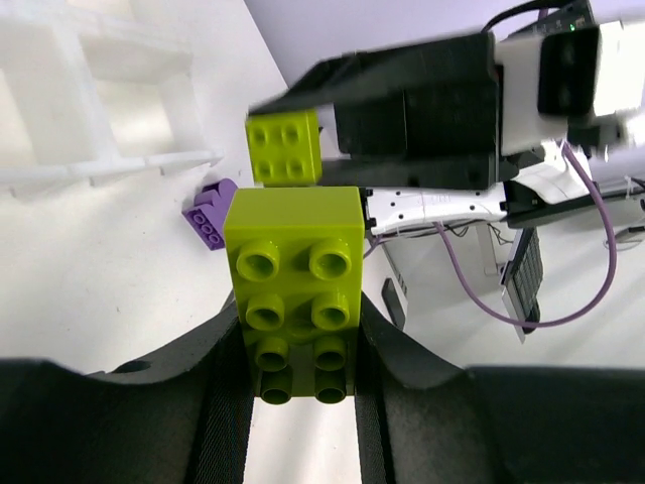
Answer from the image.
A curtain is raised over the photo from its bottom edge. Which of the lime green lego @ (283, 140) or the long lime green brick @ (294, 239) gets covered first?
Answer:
the long lime green brick
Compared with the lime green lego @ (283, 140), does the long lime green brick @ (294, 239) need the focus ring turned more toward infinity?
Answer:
no
